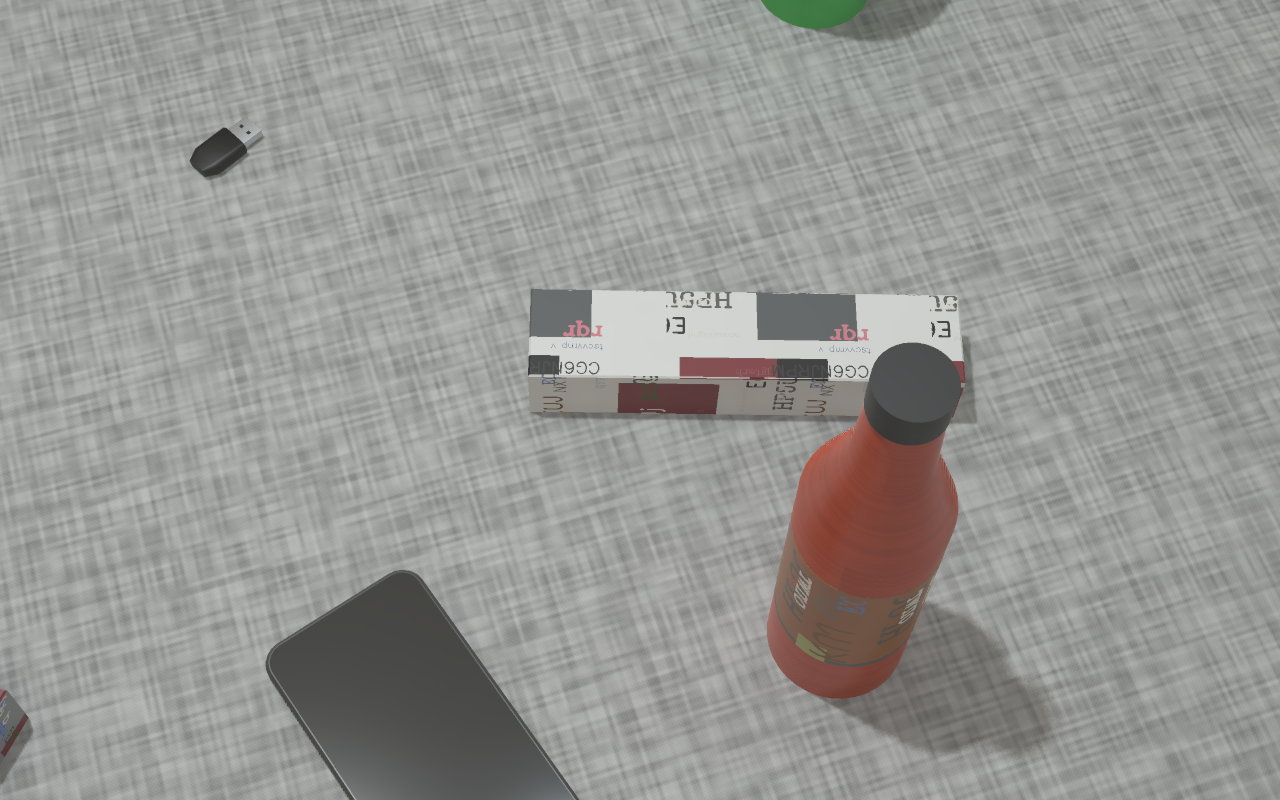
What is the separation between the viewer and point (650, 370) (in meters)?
0.865

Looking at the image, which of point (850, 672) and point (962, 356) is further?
point (962, 356)

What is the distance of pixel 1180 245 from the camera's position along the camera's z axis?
945mm

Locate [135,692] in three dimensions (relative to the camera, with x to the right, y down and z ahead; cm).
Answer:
(-21.4, 12.4, 82.7)

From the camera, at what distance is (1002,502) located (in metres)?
0.878

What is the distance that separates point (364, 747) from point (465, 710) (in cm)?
4.4

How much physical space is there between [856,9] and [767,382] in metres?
0.238

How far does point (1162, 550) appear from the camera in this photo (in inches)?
34.23

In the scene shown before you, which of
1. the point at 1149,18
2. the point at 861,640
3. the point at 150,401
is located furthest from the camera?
the point at 1149,18

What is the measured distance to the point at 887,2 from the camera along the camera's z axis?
39.73 inches

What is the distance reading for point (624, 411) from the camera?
2.927 feet

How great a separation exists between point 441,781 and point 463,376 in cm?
19.4

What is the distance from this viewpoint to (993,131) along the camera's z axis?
973 millimetres

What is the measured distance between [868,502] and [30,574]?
38.4cm

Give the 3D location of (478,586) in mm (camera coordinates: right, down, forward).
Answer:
(-71, 82, 853)

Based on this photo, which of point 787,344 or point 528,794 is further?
point 787,344

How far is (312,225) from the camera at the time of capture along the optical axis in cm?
93.7
